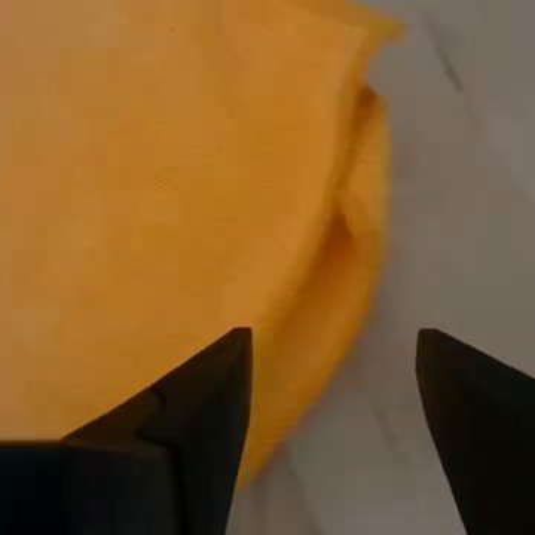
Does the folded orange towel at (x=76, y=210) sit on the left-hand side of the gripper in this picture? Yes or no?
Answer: Yes.
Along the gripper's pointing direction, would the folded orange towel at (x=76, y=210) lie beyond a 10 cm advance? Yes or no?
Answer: No.
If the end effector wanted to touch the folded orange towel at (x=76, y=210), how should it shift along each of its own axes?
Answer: Left by 8.2 cm, up by 2.1 cm and forward by 5.4 cm.
